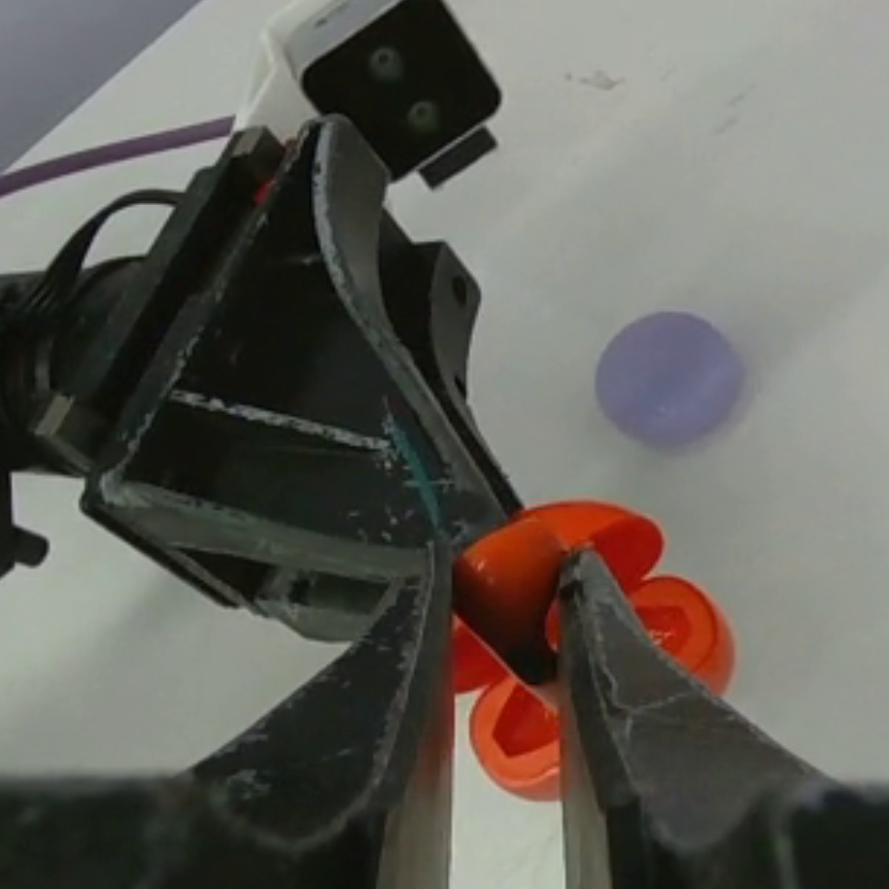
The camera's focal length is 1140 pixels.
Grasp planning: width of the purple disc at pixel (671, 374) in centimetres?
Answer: 4.8 centimetres.
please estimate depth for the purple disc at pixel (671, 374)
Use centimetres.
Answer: 39.0 centimetres.
